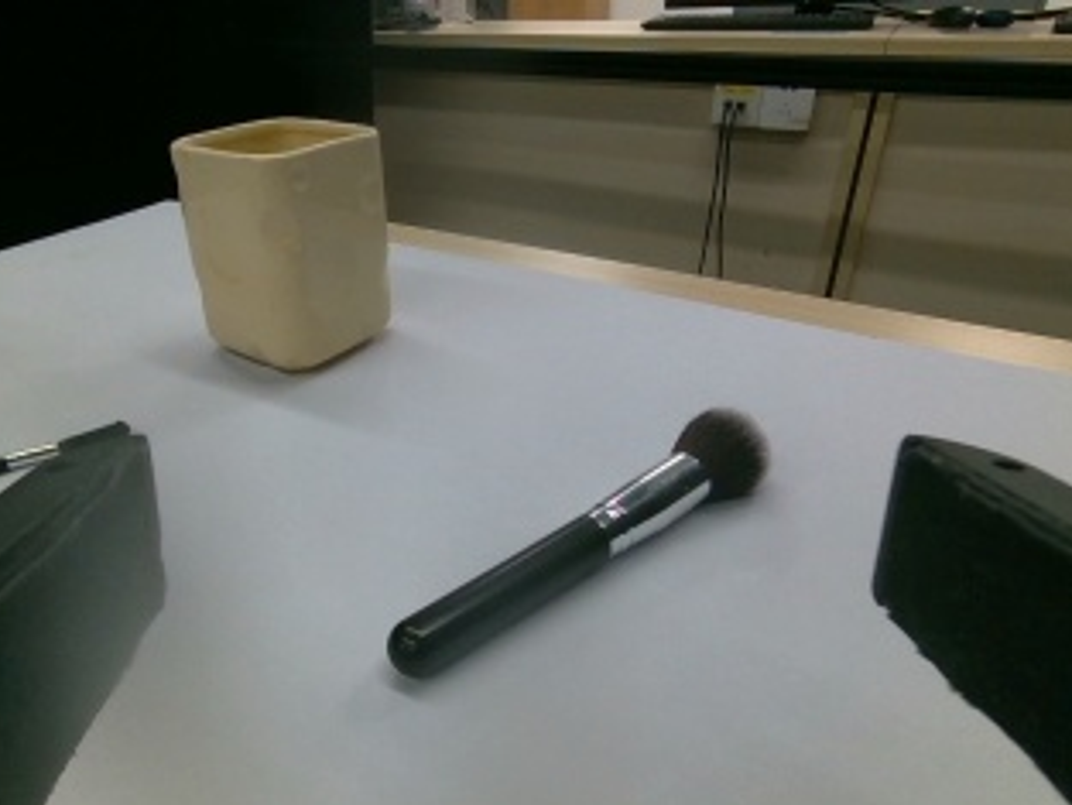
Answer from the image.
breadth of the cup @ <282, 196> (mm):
96
